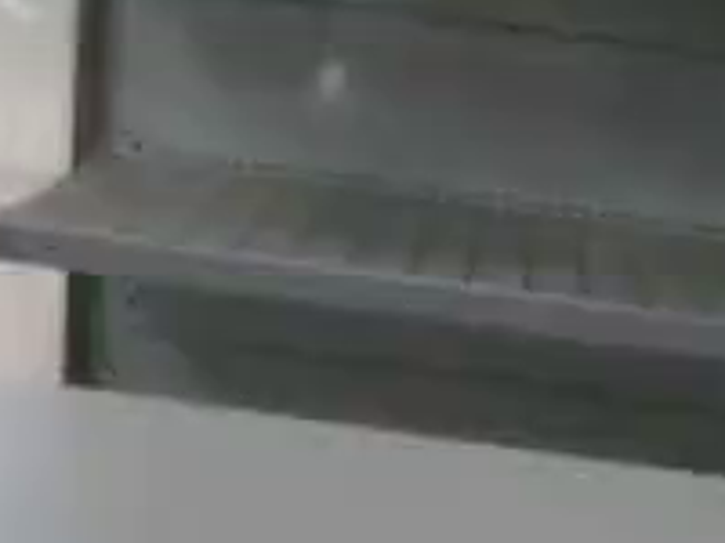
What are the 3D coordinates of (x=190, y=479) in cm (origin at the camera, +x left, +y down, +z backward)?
(7.7, 9.4, -54.1)

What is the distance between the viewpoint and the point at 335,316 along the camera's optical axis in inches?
59.73

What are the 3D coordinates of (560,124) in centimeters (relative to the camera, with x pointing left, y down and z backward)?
(-23.6, -17.0, -144.4)

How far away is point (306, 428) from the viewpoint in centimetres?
61.2

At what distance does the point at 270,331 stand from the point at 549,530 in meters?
1.031

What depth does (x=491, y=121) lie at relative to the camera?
4.775 feet

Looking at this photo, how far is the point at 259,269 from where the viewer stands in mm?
1158

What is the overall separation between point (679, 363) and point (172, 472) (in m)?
1.025

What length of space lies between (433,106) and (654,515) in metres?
0.969

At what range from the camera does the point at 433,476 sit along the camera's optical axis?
22.38 inches

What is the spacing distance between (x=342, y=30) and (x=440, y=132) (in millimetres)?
162

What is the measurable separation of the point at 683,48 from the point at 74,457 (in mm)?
1043

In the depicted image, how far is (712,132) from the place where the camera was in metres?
1.419

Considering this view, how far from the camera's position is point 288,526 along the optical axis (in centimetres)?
50.4

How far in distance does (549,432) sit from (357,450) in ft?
3.113

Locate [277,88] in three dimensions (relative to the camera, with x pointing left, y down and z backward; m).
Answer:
(0.097, -0.212, -1.489)

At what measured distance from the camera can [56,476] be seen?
21.05 inches

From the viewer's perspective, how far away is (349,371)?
5.008 ft
